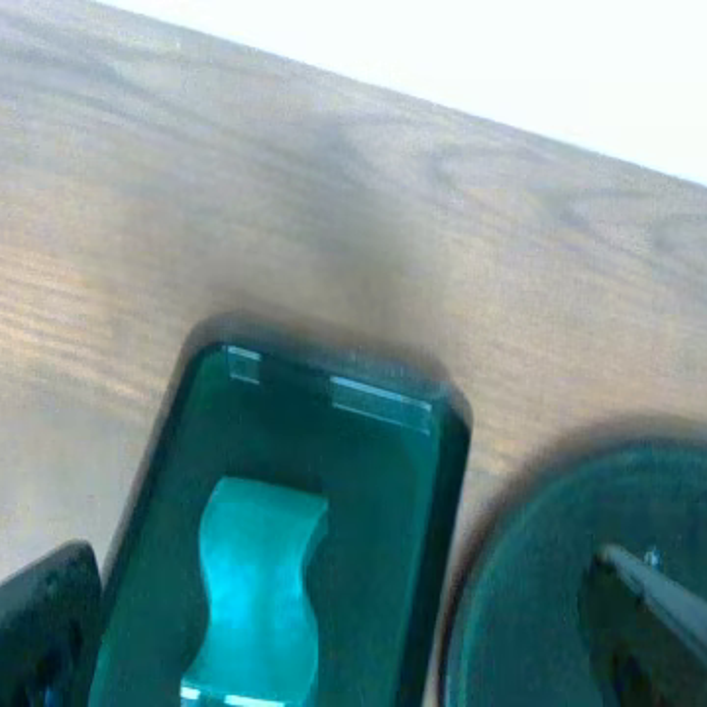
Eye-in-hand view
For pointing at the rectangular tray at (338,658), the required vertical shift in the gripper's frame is down.
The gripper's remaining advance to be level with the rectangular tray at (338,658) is 18.6 centimeters.
